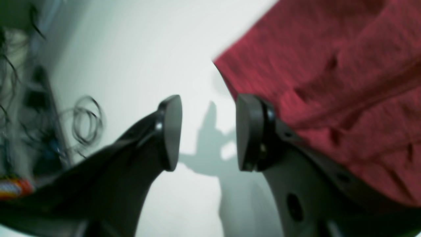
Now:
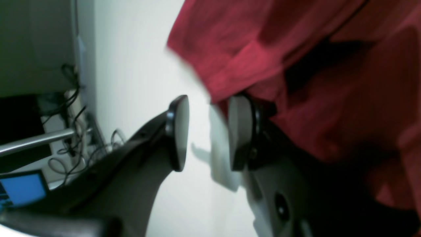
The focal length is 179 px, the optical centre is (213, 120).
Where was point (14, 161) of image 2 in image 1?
out of view
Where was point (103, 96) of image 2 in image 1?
[80, 60]
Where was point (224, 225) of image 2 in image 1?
[206, 195]
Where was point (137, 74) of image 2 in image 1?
[149, 59]
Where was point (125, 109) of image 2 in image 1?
[114, 83]
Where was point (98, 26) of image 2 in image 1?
out of view
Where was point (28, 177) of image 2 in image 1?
out of view
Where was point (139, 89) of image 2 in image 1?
[147, 72]
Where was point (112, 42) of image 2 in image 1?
[125, 18]
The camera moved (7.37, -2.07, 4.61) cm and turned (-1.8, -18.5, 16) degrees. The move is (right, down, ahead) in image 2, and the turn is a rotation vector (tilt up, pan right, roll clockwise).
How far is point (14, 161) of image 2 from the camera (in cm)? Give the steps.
In image 1: out of view, so can't triangulate
Depth ≈ 101.2 cm
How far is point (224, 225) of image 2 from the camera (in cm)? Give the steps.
In image 1: (206, 195)
Lens distortion: small
Corrected for the turn = (206, 195) rotated by (1.8, 18.5, -16) degrees = (286, 183)
Shift in x = 286 - 224 = 62 px
Pixels from centre = 286 - 213 = 73 px
Depth = (focal length · move right - pixels from centre · move ahead) / shift = (179 · 7.37 - 73 · 4.61) / 62 = (1319.23 - 336.53) / 62 = 982.7 / 62 = 15.9 cm
